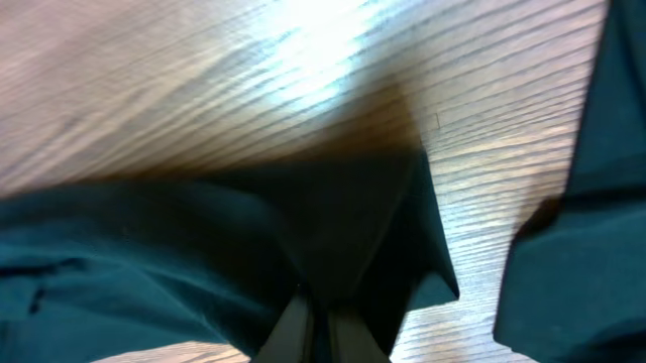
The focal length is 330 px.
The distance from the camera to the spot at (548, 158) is 9.2in.
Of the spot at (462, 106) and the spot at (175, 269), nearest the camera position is the spot at (462, 106).
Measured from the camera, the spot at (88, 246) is 11.4in away.
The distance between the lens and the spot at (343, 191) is 10.0in.
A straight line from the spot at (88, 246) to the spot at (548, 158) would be 15.0in long.
